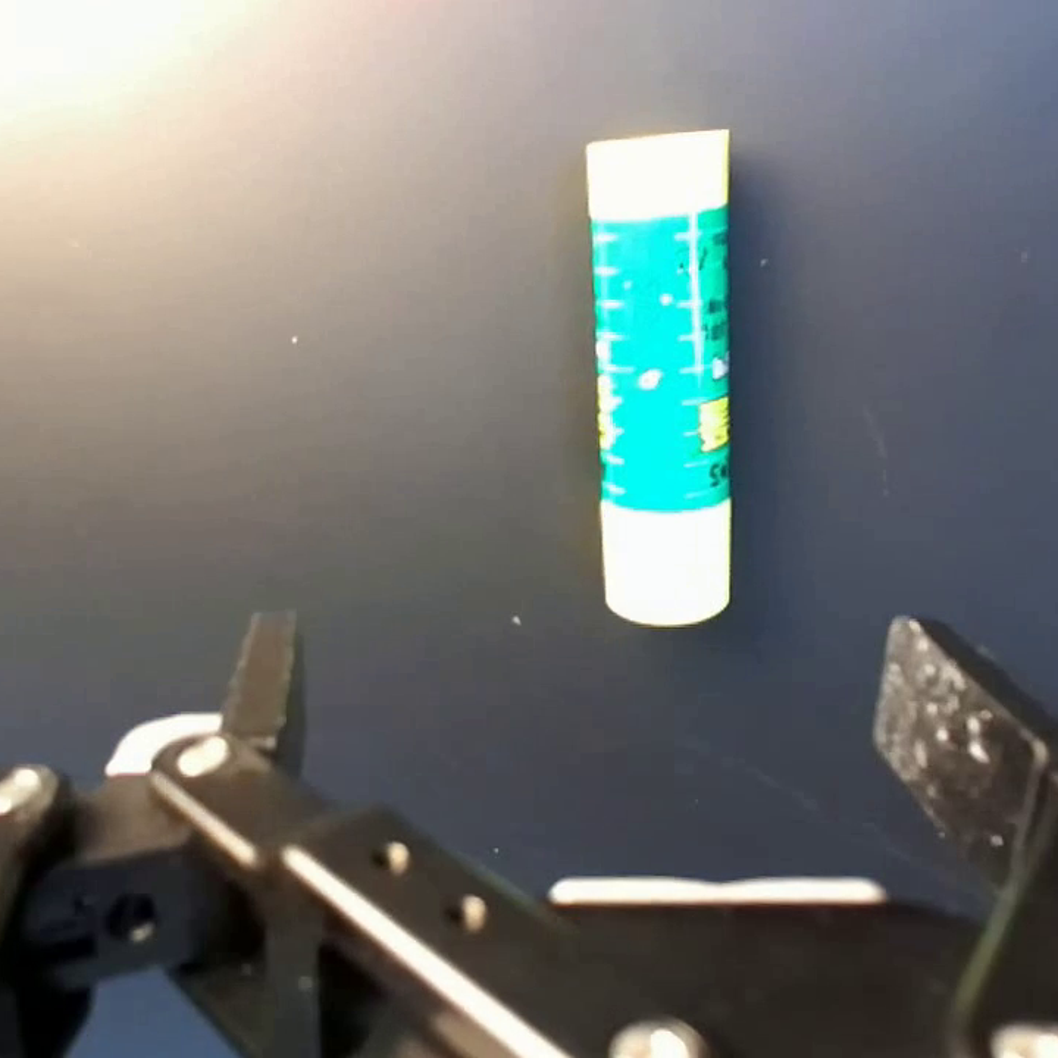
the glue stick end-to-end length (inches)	4.6
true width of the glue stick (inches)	1.2
